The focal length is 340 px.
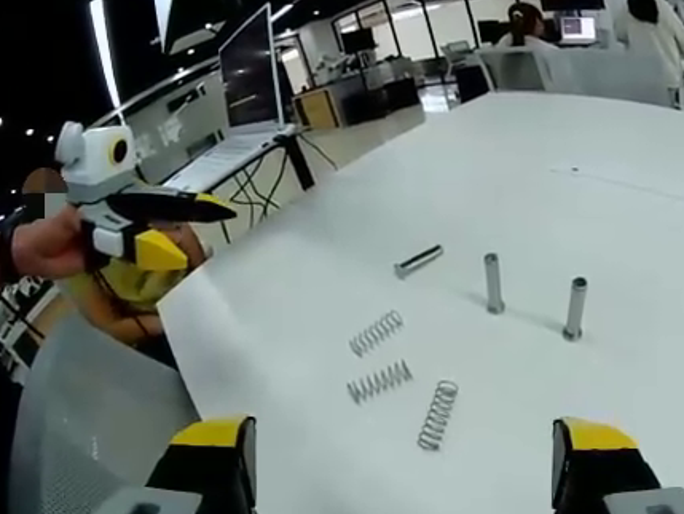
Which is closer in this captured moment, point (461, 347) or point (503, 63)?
point (461, 347)

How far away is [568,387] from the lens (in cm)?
18.8

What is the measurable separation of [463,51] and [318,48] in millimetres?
2629

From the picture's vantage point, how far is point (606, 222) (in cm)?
30.5

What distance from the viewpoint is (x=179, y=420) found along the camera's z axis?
32.4cm

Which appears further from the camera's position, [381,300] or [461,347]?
[381,300]

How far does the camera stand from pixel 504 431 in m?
0.19

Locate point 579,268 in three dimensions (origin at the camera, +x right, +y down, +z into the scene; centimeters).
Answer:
(23.0, 0.9, 27.1)

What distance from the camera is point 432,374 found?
0.818 feet

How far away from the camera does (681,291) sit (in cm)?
19.0

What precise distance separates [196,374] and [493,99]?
1085 mm

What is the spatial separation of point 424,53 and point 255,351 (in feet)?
20.51

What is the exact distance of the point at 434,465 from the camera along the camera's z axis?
0.615 feet

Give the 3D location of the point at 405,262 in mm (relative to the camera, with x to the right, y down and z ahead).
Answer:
(71, 6, 370)

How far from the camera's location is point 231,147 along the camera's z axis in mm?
671

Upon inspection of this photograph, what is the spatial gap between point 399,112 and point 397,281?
5034 millimetres

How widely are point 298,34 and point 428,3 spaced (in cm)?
241.0

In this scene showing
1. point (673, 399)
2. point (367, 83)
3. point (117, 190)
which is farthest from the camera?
point (367, 83)

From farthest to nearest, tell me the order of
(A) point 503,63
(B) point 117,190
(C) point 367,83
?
(C) point 367,83 > (A) point 503,63 > (B) point 117,190

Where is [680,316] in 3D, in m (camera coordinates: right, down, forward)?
(0.283, 0.047, 0.175)

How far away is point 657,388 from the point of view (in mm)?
147

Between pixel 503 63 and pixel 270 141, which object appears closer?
pixel 270 141

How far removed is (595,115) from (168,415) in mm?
1010
